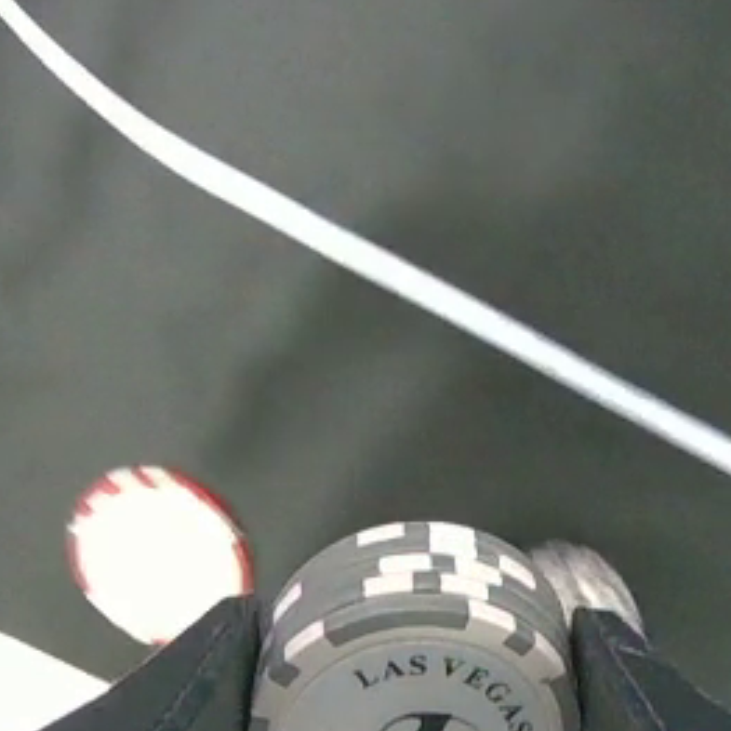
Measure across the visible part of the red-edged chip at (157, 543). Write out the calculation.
Real span ≈ 4.1 cm
Endpoints: (85, 591), (221, 503)
Span in pixels = √((221 - 85)² + (591 - 503)²) = 162 px
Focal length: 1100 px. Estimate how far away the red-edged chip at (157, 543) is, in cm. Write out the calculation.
Depth = focal length × real span / span in pixels = 1100 × 4.1 / 162 = 27.8 cm
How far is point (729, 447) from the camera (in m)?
0.261
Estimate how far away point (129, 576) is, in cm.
26.8
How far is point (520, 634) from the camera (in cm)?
12.0
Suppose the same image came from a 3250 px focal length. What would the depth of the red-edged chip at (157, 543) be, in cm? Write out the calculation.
Depth = focal length × real span / span in pixels = 3250 × 4.1 / 162 = 82.3 cm
